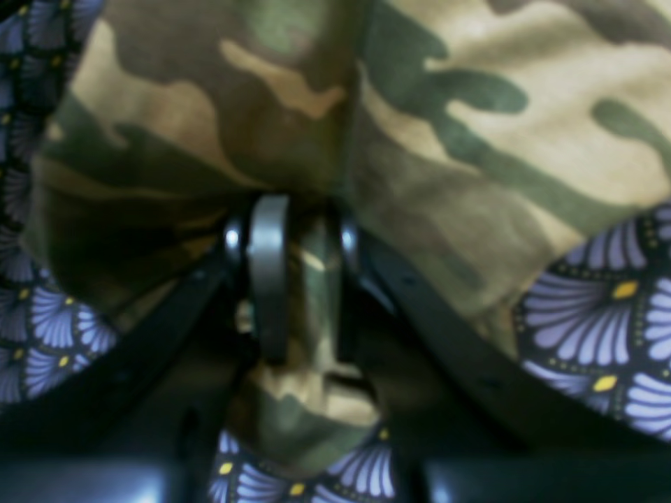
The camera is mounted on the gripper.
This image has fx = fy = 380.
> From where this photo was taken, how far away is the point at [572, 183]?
It's 0.099 m away.
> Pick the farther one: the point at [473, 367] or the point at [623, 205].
the point at [623, 205]
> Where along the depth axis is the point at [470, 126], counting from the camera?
That's 0.102 m.
